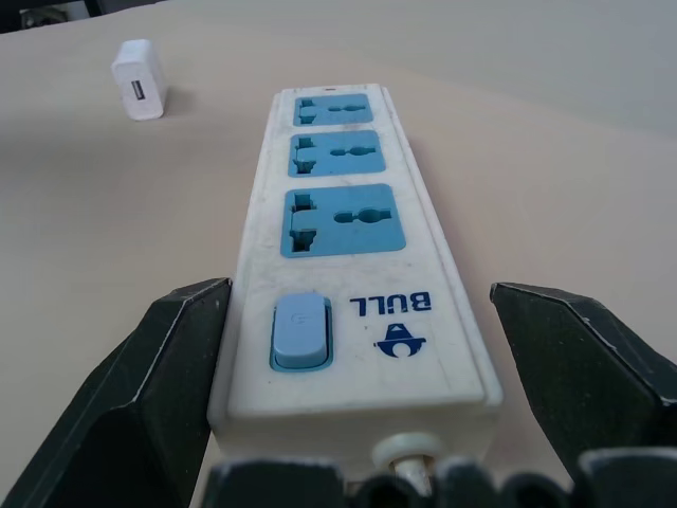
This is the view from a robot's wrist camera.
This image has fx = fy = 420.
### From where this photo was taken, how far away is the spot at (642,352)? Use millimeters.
64 mm

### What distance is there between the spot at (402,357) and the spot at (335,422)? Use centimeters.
1.8 cm

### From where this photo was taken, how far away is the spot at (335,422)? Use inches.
3.0 in

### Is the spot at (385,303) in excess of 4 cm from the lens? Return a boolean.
true

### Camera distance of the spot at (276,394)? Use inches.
3.0 in

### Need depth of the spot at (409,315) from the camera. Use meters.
0.088 m

